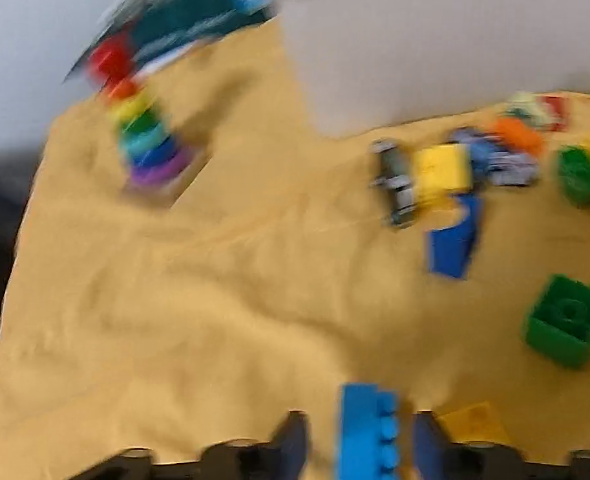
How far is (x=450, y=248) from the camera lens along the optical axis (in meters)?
0.22

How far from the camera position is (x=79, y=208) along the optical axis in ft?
1.20

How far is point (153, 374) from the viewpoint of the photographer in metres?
0.23

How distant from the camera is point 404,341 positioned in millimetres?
211

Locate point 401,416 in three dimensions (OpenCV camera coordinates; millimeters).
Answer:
(42, 70, 181)

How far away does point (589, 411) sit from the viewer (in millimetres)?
157

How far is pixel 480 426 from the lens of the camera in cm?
16.2

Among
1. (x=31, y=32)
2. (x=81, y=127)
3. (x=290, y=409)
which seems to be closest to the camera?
(x=290, y=409)

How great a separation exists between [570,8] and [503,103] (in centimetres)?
9.1

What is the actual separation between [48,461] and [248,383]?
11.9cm

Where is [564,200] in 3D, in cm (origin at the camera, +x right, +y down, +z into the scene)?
(15.2, -2.7, 24.5)

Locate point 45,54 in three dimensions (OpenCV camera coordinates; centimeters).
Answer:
(-43.8, -33.5, 71.8)

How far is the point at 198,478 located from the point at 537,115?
0.30 metres

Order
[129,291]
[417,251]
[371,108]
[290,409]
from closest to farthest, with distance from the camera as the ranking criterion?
[290,409]
[417,251]
[129,291]
[371,108]

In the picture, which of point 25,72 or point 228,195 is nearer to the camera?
point 228,195

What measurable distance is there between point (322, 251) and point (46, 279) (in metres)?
0.20

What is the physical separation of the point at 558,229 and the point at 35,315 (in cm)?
32.9

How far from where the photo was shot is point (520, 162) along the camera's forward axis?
0.26m

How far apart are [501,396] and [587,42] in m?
0.27

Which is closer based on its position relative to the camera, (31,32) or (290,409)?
(290,409)

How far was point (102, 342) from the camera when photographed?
0.26m

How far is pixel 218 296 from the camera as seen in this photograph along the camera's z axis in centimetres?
24.9

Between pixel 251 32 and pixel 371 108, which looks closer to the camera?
pixel 371 108
